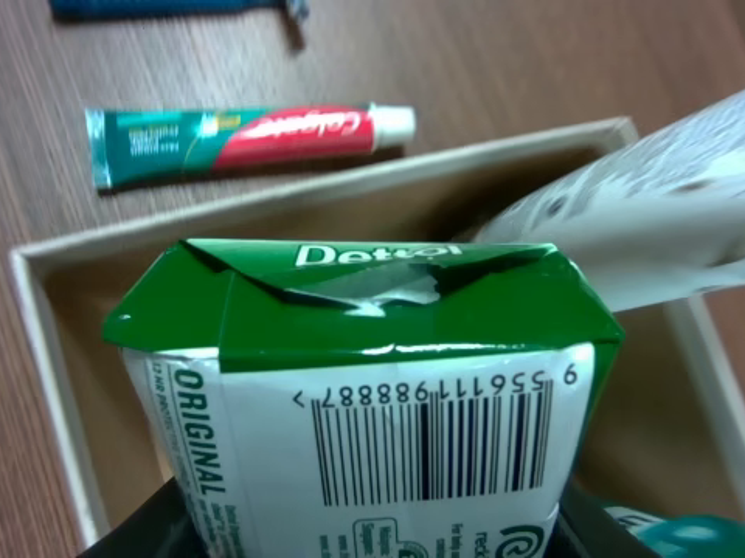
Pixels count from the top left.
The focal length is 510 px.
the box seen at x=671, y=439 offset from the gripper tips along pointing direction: 7.6 cm.
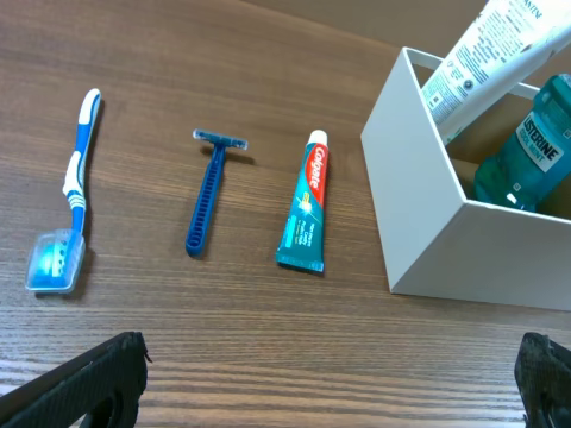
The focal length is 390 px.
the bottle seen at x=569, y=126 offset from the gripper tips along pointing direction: 23.7 cm.
